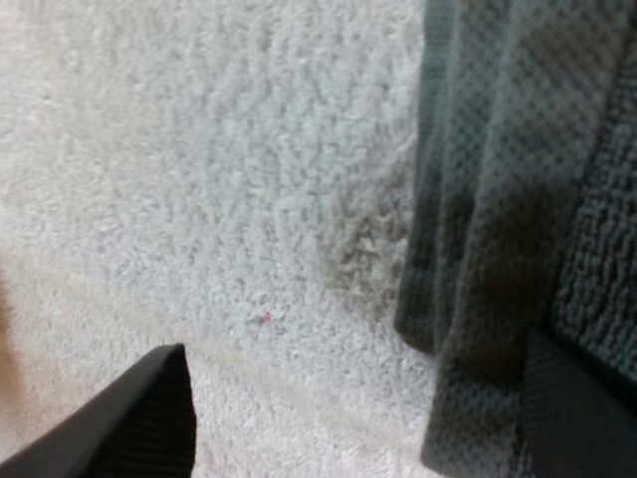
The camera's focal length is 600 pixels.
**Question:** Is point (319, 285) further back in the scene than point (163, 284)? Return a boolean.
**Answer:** False

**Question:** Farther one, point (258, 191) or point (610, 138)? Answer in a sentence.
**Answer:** Point (258, 191) is farther.

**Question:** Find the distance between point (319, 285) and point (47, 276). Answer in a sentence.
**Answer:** I get 143 mm.

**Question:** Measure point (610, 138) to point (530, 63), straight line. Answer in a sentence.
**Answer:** My estimate is 19 mm.

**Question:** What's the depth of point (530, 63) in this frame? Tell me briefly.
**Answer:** 110 mm from the camera.

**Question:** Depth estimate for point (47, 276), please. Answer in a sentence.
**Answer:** It's 256 mm away.

